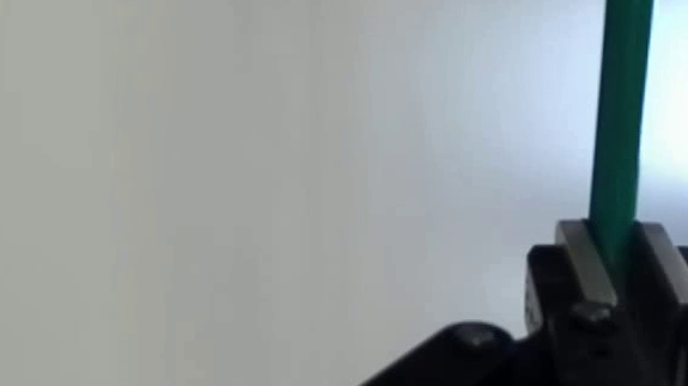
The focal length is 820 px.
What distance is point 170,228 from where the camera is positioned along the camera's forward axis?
0.595 m

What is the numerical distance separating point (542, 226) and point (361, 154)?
39.9 cm

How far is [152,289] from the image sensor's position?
0.592 m

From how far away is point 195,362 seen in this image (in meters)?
0.631

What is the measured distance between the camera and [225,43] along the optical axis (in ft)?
1.995

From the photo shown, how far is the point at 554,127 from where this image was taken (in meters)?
1.035

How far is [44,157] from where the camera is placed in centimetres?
51.6

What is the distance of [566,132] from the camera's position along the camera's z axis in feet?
3.485

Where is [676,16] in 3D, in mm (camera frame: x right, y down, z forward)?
(571, -304, 1337)

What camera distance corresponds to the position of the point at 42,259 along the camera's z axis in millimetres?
525

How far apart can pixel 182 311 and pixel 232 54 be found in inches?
7.53

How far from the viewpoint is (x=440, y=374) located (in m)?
0.111

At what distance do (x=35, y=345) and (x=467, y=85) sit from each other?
0.504 metres

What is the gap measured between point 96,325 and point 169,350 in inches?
2.67

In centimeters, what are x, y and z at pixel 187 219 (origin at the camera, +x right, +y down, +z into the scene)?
(-10.9, 1.9, 60.5)

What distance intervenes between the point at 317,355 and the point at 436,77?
0.296 meters

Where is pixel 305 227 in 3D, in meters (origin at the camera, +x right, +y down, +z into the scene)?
(-0.030, 0.029, 0.703)
